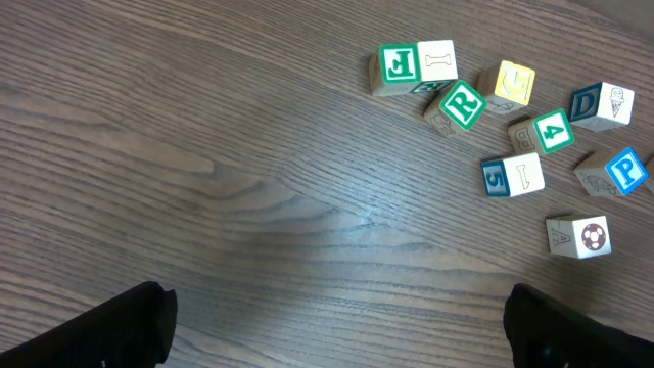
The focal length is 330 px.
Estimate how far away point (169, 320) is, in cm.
9.9
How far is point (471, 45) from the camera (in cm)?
28.6
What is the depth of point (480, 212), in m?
0.280
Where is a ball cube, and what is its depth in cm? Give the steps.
Position in the image: (577, 233)
Edges: (578, 216), (578, 258)
Size in the image = 258 − 216 = 42 px
Physical size ≈ 3.3 cm
Distance = focal length × physical size ÷ size in the image = 330 × 3.3 ÷ 42 = 25.9 cm
